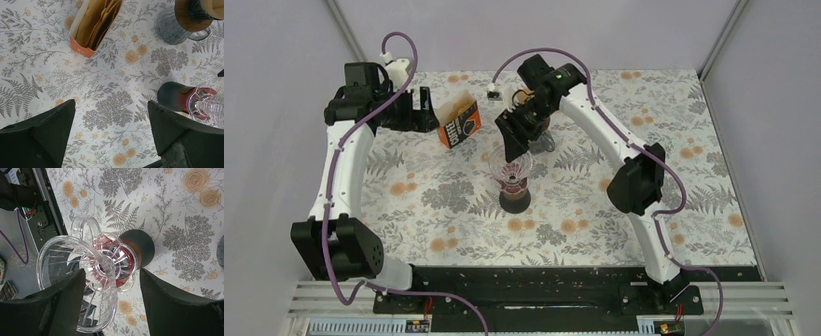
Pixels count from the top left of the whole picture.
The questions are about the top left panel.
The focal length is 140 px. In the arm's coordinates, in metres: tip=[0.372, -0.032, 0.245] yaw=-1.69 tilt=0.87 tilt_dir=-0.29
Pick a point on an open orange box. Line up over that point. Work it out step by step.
Open orange box: pixel (81, 49)
Going straight down, the gripper lands at: (94, 90)
Gap right in the picture: about -0.037 m
Gap up in the picture: about 0.097 m
Picture right, in the arm's axes = (cos(yaw), sin(yaw)) = (cos(-1.69), sin(-1.69)) = (-0.119, -0.993)
Picture up, in the arm's axes = (-sin(yaw), cos(yaw)) = (0.993, -0.119)
Move = gap right * picture right + gap up * picture up = -0.037 * (-0.119, -0.993) + 0.097 * (0.993, -0.119) = (0.101, 0.025) m
New position = tip + move = (0.372, -0.032) + (0.101, 0.025) = (0.473, -0.007) m
Length of the move = sqrt(0.101^2 + 0.025^2) = 0.104 m
Lined up already (within 0.02 m)? 0.104 >= 0.02, so no
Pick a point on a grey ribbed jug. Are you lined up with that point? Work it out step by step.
Grey ribbed jug: pixel (174, 25)
Going straight down, the gripper lands at: (94, 90)
Gap right in the picture: about 0.187 m
Gap up in the picture: about 0.166 m
Picture right, in the arm's axes = (cos(yaw), sin(yaw)) = (cos(-1.69), sin(-1.69)) = (-0.119, -0.993)
Picture up, in the arm's axes = (-sin(yaw), cos(yaw)) = (0.993, -0.119)
Move = gap right * picture right + gap up * picture up = 0.187 * (-0.119, -0.993) + 0.166 * (0.993, -0.119) = (0.143, -0.205) m
New position = tip + move = (0.372, -0.032) + (0.143, -0.205) = (0.515, -0.237) m
Length of the move = sqrt(0.143^2 + (-0.205)^2) = 0.250 m
Lined up (within 0.02 m)? 0.250 >= 0.02, so no
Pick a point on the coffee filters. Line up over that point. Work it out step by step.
Coffee filters: pixel (95, 21)
Going straight down, the gripper lands at: (94, 90)
Gap right in the picture: about -0.007 m
Gap up in the picture: about 0.151 m
Picture right, in the arm's axes = (cos(yaw), sin(yaw)) = (cos(-1.69), sin(-1.69)) = (-0.119, -0.993)
Picture up, in the arm's axes = (-sin(yaw), cos(yaw)) = (0.993, -0.119)
Move = gap right * picture right + gap up * picture up = -0.007 * (-0.119, -0.993) + 0.151 * (0.993, -0.119) = (0.151, -0.011) m
New position = tip + move = (0.372, -0.032) + (0.151, -0.011) = (0.523, -0.043) m
Length of the move = sqrt(0.151^2 + (-0.011)^2) = 0.151 m
Lined up already (within 0.02 m)? 0.151 >= 0.02, so no
